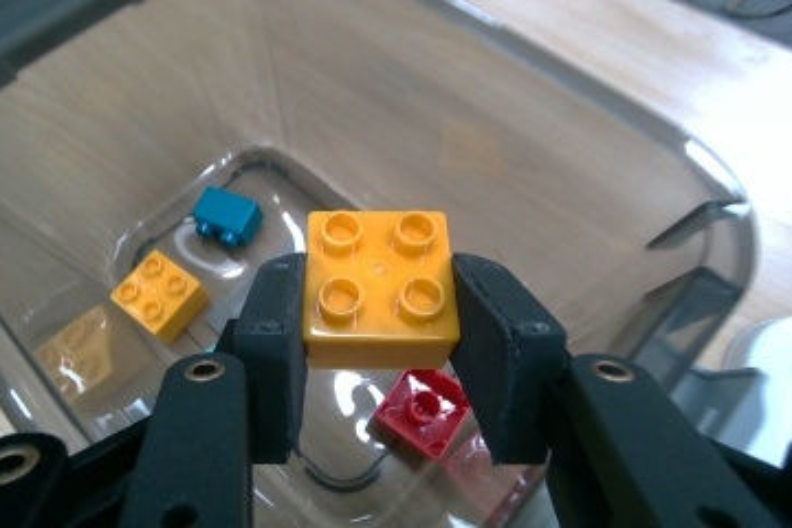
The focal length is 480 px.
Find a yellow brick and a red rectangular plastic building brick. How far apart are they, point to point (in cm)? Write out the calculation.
Yellow brick: at (161, 295), depth ≈ 22.5 cm
Red rectangular plastic building brick: at (423, 408), depth ≈ 20.2 cm
Difference across the image ≈ 12.8 cm
Depth difference = 22.5 − 20.2 = 2.3 cm
Straight-line distance = √(difference across the image² + depth difference²) = √(12.8² + 2.3²) = 13.0 cm
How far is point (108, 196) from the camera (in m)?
0.255
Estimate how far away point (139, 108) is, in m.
0.235
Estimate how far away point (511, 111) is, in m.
0.155
